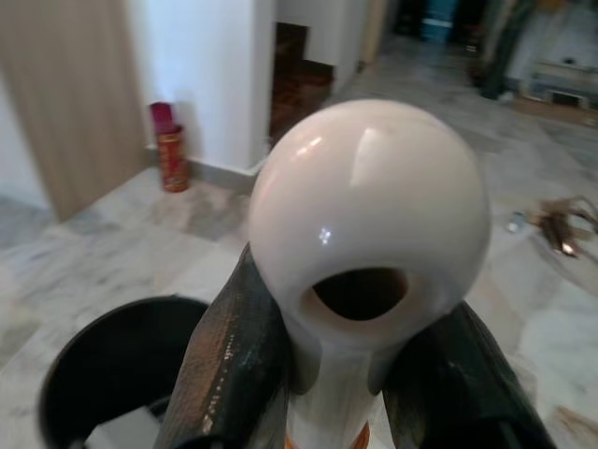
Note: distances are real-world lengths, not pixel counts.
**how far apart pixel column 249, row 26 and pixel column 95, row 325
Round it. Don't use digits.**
Eighty-seven centimetres

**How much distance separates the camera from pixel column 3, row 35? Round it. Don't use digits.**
Eighty-eight centimetres

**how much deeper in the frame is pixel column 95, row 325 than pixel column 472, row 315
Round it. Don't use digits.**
Fifty-five centimetres

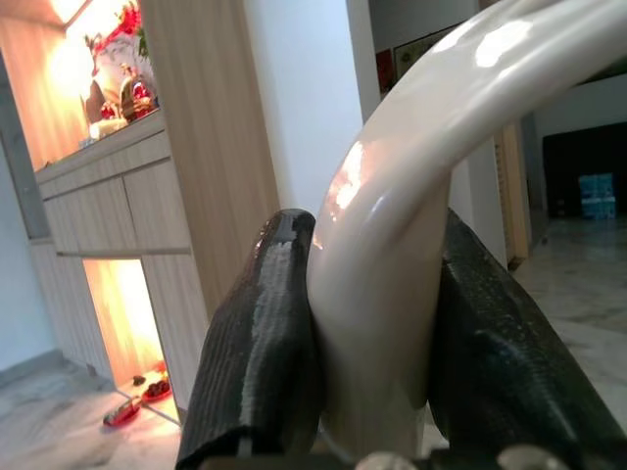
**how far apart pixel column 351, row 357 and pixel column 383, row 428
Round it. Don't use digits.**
Two centimetres

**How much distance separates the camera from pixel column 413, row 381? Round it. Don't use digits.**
Seven centimetres

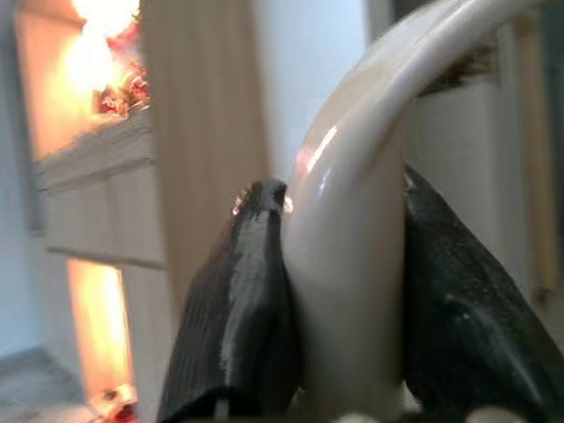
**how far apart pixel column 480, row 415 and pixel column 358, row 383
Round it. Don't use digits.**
Three centimetres

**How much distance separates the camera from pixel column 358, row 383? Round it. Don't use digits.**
Seven centimetres

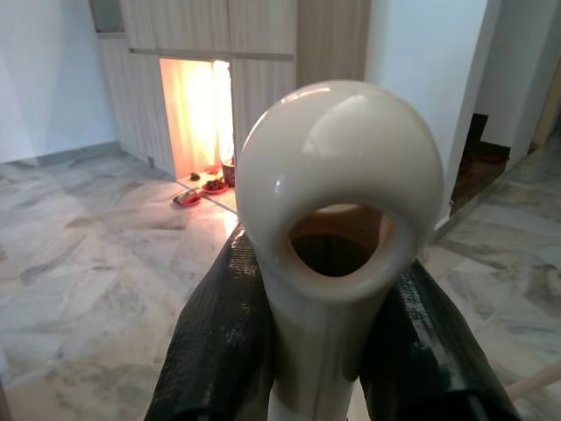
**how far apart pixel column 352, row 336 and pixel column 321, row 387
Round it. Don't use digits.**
Two centimetres

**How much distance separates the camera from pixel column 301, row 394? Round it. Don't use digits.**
Eight centimetres

